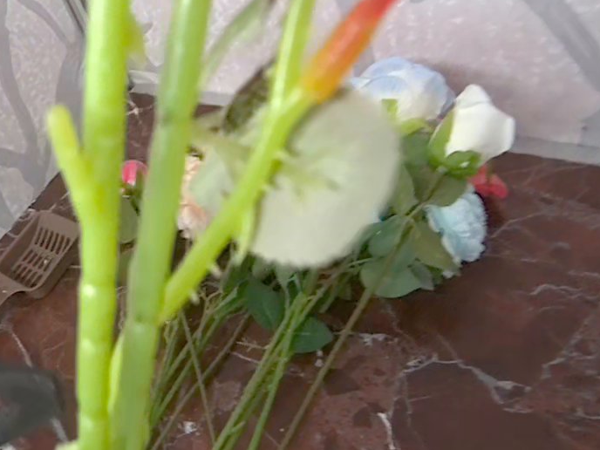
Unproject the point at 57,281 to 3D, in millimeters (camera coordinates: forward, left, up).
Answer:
(640, 277, -64)

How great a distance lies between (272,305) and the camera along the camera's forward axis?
534mm

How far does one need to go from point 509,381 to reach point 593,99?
0.848ft

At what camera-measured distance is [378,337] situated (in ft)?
1.786

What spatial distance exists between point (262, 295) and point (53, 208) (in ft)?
1.127

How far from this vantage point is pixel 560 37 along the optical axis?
593 mm

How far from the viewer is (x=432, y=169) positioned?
1.773 ft

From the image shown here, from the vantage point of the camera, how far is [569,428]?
0.483 meters

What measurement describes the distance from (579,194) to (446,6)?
7.44 inches

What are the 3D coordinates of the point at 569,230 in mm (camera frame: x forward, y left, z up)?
(581, -202, -2)

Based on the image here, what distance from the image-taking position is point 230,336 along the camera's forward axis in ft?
1.839

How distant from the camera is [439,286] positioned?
1.856ft

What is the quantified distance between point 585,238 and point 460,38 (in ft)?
0.642

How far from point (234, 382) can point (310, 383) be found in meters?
0.064

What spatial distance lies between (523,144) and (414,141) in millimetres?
153

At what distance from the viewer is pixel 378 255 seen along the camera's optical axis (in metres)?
0.530

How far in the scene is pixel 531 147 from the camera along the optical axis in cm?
65.8

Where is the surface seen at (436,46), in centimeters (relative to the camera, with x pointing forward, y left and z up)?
(64.6, -12.2, 16.5)
